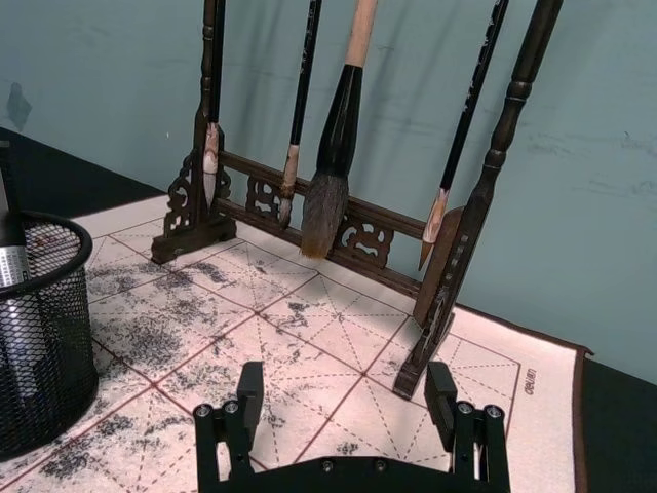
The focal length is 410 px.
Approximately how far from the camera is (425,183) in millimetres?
402

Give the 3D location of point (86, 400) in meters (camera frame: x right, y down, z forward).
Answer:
(-0.139, 0.087, 0.229)

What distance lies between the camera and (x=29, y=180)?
49.4 cm

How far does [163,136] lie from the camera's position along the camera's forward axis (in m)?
0.524

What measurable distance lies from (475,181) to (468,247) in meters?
0.125

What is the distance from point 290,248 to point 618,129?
0.321 meters

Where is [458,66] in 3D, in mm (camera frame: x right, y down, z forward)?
(116, -163, 360)

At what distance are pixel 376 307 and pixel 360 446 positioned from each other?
152mm

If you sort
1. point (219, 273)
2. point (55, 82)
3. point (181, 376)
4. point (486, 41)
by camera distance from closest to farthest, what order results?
point (486, 41)
point (181, 376)
point (219, 273)
point (55, 82)

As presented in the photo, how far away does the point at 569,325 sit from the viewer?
0.364 m

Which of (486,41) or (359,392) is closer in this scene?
(486,41)

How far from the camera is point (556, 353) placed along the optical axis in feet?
1.142

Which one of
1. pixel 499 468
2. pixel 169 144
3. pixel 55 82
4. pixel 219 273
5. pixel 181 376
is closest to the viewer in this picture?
pixel 499 468

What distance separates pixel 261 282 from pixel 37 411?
20.6cm

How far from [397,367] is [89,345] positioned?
20.8 centimetres

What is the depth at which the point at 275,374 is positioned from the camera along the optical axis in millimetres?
280

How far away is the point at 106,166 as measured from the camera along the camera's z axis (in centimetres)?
58.5

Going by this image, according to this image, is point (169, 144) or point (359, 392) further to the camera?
point (169, 144)

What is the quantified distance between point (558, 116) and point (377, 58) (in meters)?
0.172

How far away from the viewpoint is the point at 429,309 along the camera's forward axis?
0.968 ft

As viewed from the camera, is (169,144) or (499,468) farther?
(169,144)

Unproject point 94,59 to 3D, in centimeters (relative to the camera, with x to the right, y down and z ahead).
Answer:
(-31.2, -25.1, 53.1)

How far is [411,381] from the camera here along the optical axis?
0.276 meters
